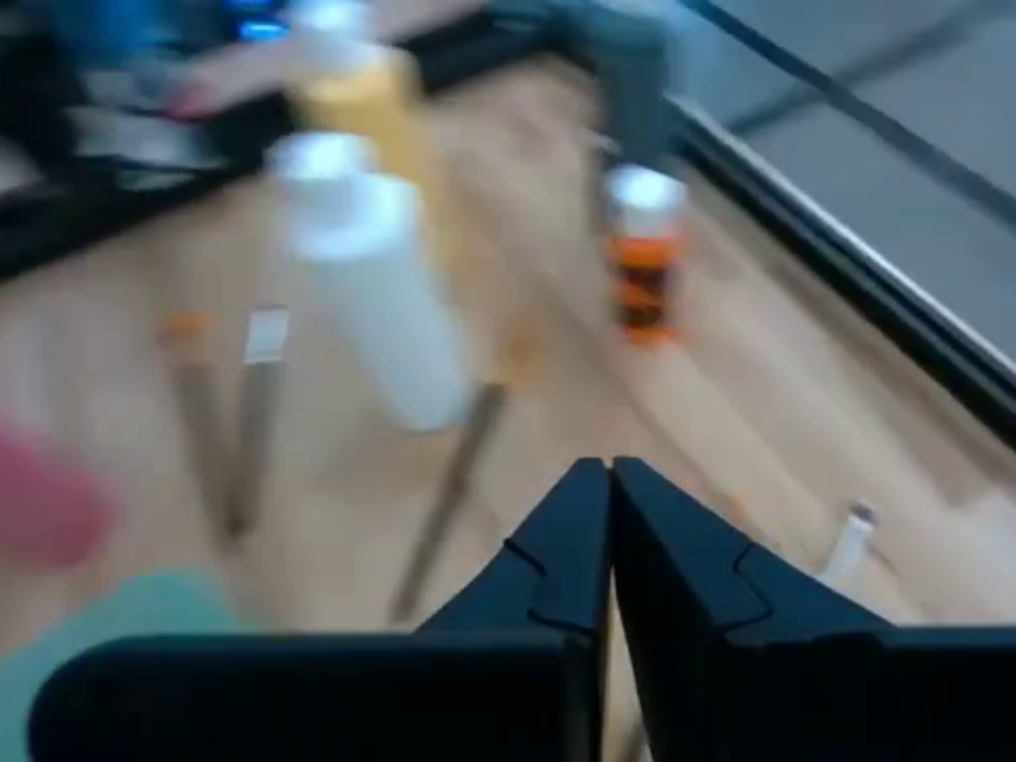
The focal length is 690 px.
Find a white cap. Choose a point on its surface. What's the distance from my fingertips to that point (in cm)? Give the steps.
Where the fingertips would meet: at (623, 491), depth ~ 10.9 cm
White cap: at (648, 193), depth ~ 31.2 cm
Ahead = object depth - fingertip depth = 31.2 - 10.9 = 20.3 cm
Right of the fingertips ~ 3.1 cm
Down from the fingertips ~ -10.0 cm
Straight-line distance = sqrt(ahead**2 + right**2 + down**2) = sqrt(20.3**2 + 3.1**2 + (-10.0)**2) = 22.8 cm
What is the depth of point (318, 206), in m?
0.254
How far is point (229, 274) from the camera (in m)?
0.452
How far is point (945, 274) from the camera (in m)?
1.452
